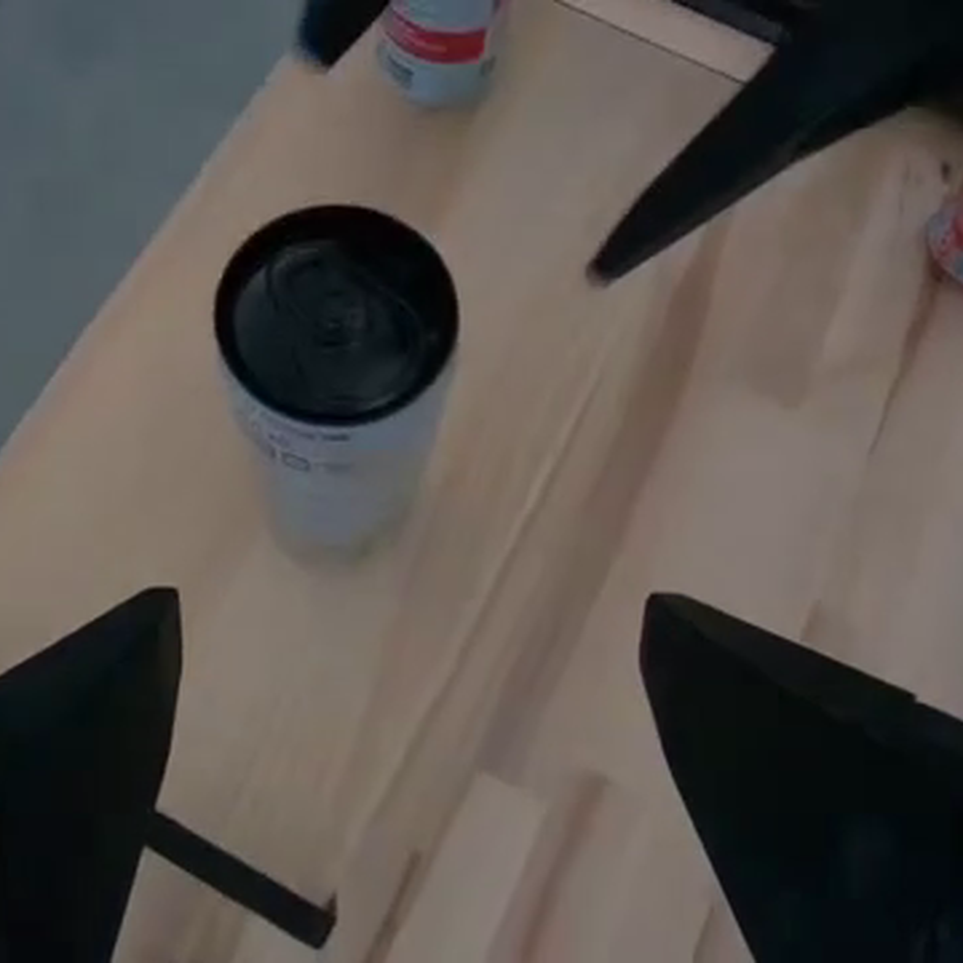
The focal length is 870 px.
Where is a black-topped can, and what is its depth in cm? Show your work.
Location: (335, 303)
Endpoints: (226, 378), (448, 378)
Span in pixels = 448 - 226 = 222 px
Real span ≈ 4.9 cm
Distance = focal length * real span / span in pixels = 870 * 4.9 / 222 = 19.2 cm
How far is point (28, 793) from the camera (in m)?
0.063
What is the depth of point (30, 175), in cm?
149.3
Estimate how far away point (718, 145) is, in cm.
14.2
